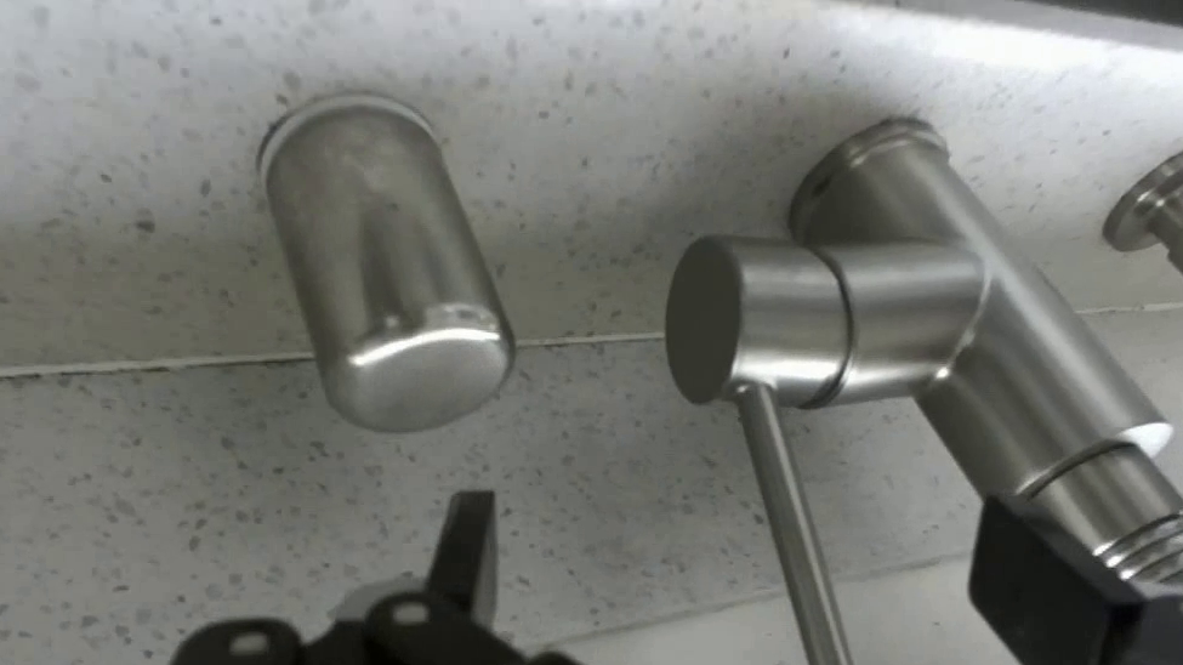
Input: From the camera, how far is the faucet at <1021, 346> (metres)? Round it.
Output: 0.23m
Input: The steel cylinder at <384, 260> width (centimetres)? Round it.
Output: 4cm
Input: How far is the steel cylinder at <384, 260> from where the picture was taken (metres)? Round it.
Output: 0.18m
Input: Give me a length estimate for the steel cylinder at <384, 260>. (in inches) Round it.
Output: 3in
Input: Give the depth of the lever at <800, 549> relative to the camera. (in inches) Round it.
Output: 8in
